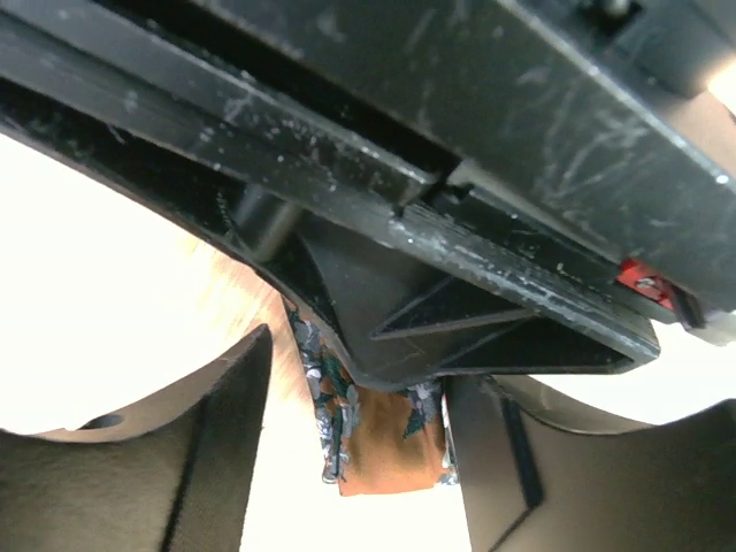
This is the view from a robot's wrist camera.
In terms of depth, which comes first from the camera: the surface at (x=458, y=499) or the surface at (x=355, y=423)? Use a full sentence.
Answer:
Of the surface at (x=458, y=499) and the surface at (x=355, y=423), the lower depth value goes to the surface at (x=355, y=423).
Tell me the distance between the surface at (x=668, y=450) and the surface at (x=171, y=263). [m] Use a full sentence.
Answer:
The surface at (x=668, y=450) and the surface at (x=171, y=263) are 0.140 meters apart.
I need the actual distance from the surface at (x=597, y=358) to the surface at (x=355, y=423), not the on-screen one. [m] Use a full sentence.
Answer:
The distance of the surface at (x=597, y=358) from the surface at (x=355, y=423) is about 0.078 meters.
